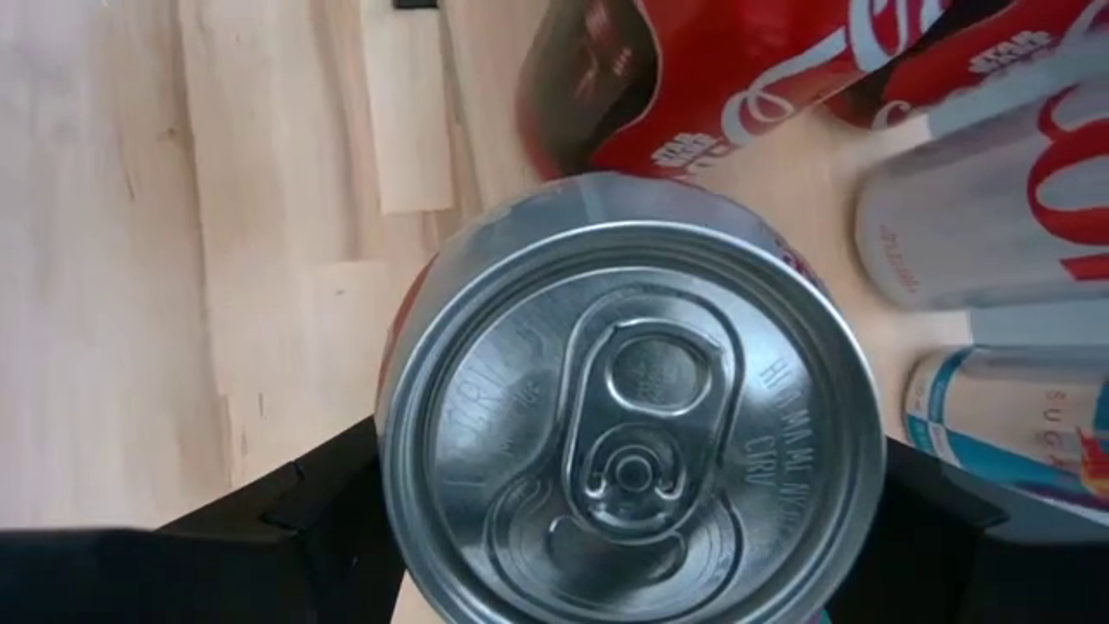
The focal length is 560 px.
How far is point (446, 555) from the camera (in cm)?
7.1
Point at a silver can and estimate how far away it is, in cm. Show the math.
Pixel: (633, 453)
Endpoints: (380, 397), (875, 399)
Size in pixels = √((875 - 380)² + (399 - 397)²) = 495 px
Real size ≈ 6.1 cm
Distance from the camera = focal length × real size / size in pixels = 560 × 6.1 / 495 = 6.9 cm
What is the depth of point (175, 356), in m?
0.288
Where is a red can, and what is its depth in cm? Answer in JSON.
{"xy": [664, 78], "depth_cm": 11.2}
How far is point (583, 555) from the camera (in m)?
0.071
